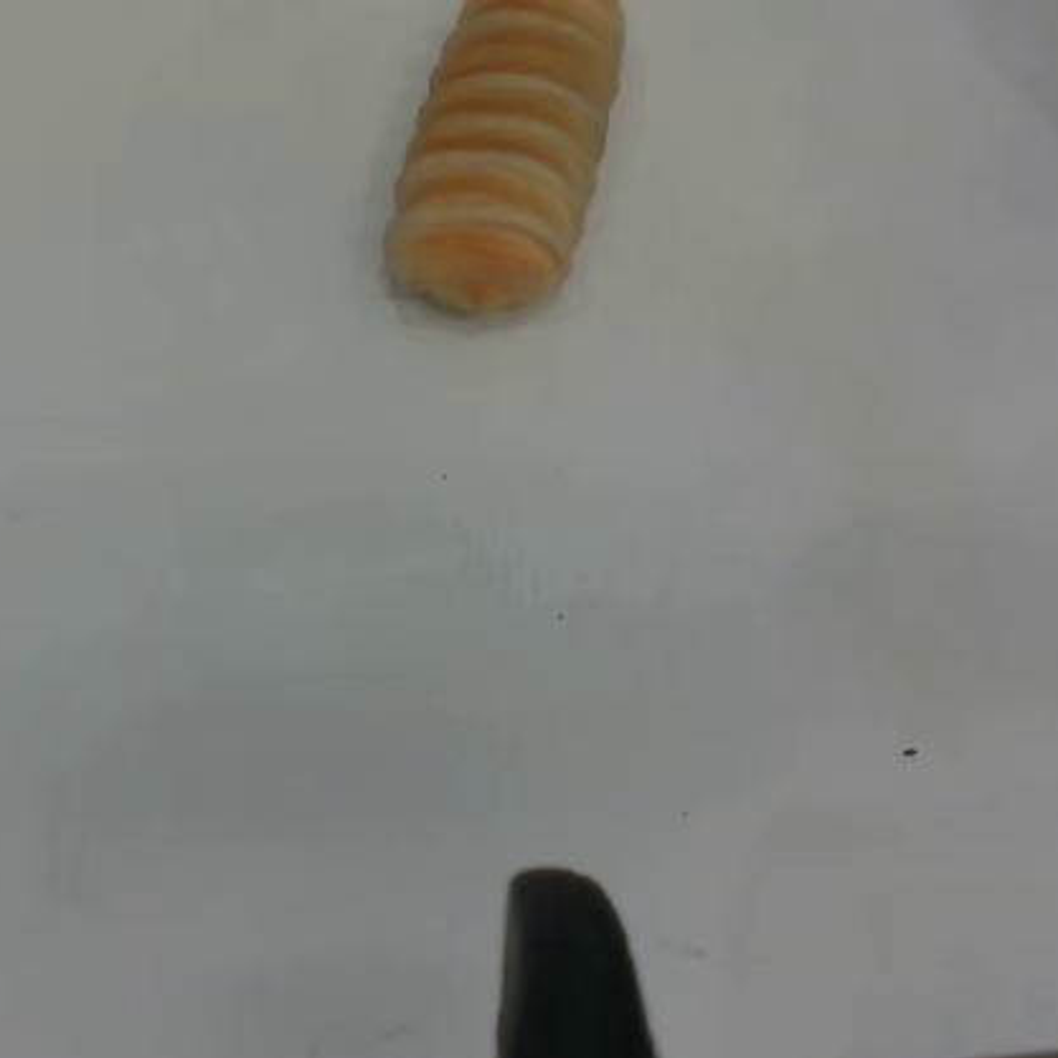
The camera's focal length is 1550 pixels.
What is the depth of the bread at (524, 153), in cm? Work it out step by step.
Physical size: about 6.2 cm
Edges: (418, 126), (595, 171)
Size in the image = sqrt((595 - 418)^2 + (171 - 126)^2) = 183 px
Depth = focal length * physical size / size in the image = 1550 * 6.2 / 183 = 52.5 cm
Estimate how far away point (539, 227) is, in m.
0.503
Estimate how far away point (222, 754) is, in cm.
46.1
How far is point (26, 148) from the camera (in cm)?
57.1
